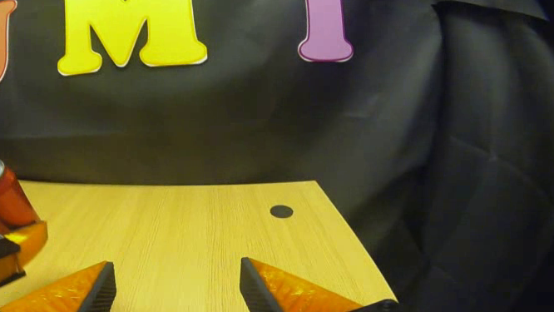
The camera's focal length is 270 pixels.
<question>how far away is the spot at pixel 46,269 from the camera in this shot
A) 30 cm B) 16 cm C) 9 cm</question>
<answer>A)</answer>
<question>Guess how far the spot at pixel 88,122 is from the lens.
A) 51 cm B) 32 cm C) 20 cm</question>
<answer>A)</answer>
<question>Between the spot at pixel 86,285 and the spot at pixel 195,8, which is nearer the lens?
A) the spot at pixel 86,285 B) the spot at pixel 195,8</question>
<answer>A)</answer>
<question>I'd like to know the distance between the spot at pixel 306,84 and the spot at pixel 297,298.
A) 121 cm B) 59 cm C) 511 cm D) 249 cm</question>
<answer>B)</answer>
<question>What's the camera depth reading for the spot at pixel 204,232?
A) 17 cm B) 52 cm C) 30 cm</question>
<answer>B)</answer>
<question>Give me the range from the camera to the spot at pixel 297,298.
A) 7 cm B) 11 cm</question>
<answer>B)</answer>
